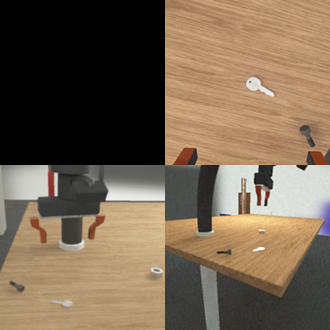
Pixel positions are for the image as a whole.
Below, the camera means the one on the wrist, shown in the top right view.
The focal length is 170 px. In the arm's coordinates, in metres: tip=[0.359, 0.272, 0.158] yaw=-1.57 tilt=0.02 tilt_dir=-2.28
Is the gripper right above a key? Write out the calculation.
Key: at (257, 85)
Where the gripper would land: (252, 86)
Offset right in the image ≈ 0.009 m
Offset up in the image ≈ 0.003 m
Image right, in the arm's axes = (cos(yaw), sin(yaw)) = (cos(-1.57), sin(-1.57)) = (0.001, -1.000)
Image up, in the arm's axes = (-sin(yaw), cos(yaw)) = (1.000, 0.001)
Move = offset right × image right + offset up × image up = 0.009 × (0.001, -1.000) + 0.003 × (1.000, 0.001) = (0.003, -0.009) m
New position = tip + move = (0.359, 0.272) + (0.003, -0.009) = (0.362, 0.263) m
Distance to move = √(0.003² + (-0.009)²) = 0.009 m
Lined up (within 0.02 m)? 0.009 < 0.02, so yes
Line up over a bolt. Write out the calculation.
Bolt: at (306, 132)
Where the gripper would land: (252, 86)
Offset right in the image ≈ 0.101 m
Offset up in the image ≈ -0.080 m
Image right, in the arm's axes = (cos(yaw), sin(yaw)) = (cos(-1.57), sin(-1.57)) = (0.001, -1.000)
Image up, in the arm's axes = (-sin(yaw), cos(yaw)) = (1.000, 0.001)
Move = offset right × image right + offset up × image up = 0.101 × (0.001, -1.000) + (-0.080) × (1.000, 0.001) = (-0.080, -0.101) m
New position = tip + move = (0.359, 0.272) + (-0.080, -0.101) = (0.279, 0.171) m
Distance to move = √((-0.080)² + (-0.101)²) = 0.129 m
Lined up to begin with (within 0.02 m)? 0.129 ≥ 0.02, so no
